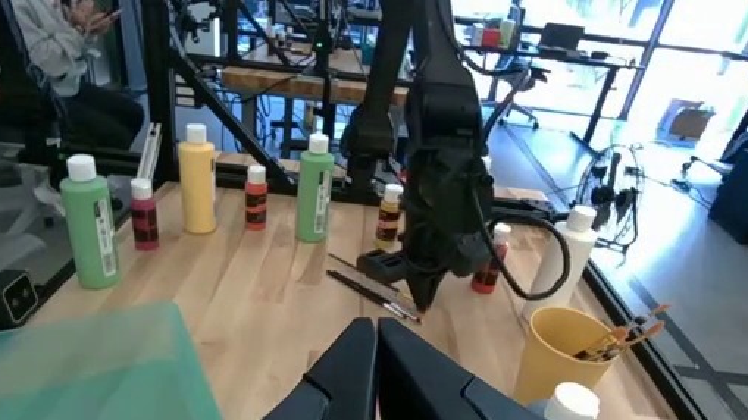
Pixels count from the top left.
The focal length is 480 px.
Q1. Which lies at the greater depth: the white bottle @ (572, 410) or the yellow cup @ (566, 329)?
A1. The yellow cup is further away.

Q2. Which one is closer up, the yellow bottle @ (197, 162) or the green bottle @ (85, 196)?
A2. The green bottle is nearer the lens.

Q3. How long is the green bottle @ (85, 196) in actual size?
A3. Estimated 163 mm.

